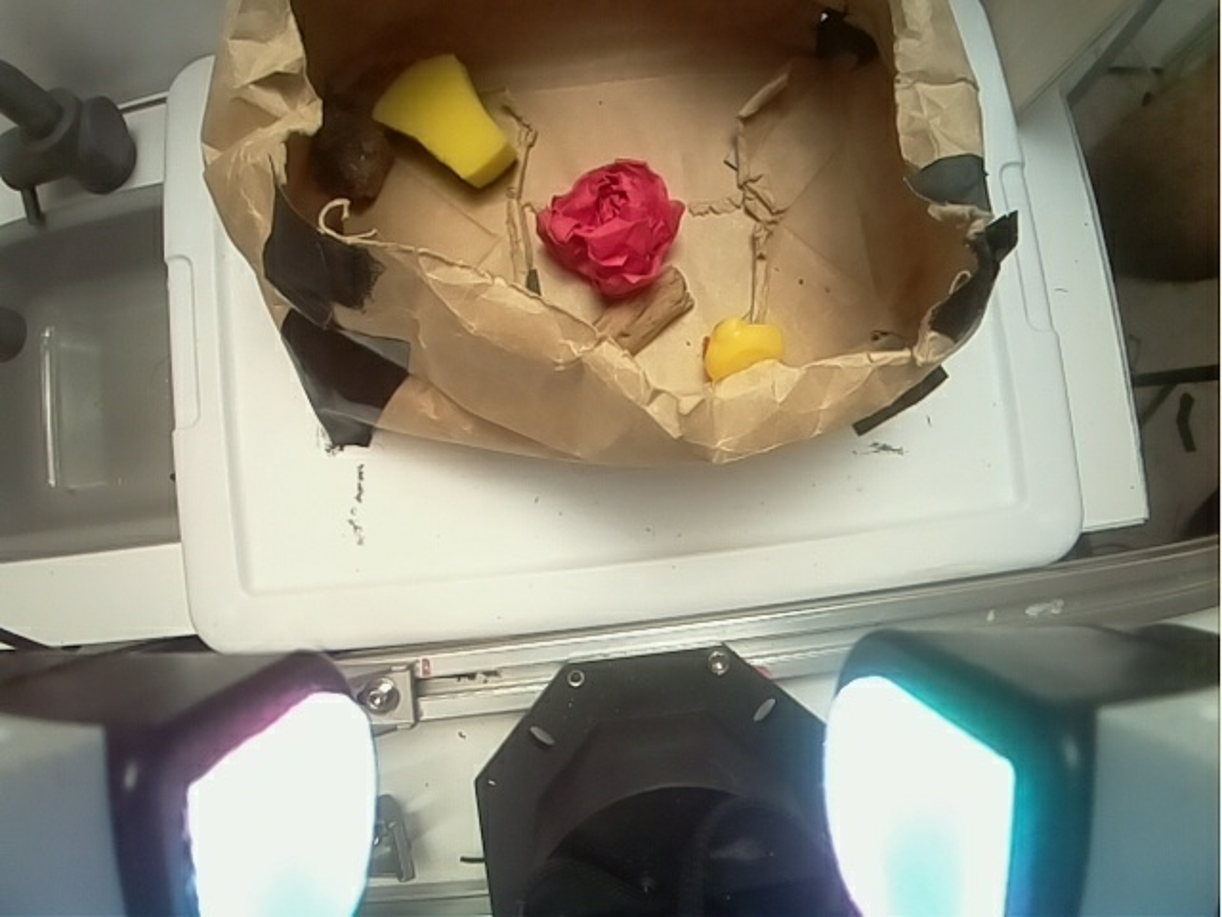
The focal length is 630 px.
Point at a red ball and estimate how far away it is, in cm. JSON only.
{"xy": [613, 224], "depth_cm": 24.7}
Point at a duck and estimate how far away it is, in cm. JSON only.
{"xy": [739, 346], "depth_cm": 26.3}
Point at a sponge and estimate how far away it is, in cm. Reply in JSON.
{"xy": [442, 117], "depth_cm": 26.3}
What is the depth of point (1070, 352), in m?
0.290
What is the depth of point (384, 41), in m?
0.271
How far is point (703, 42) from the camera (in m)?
0.291
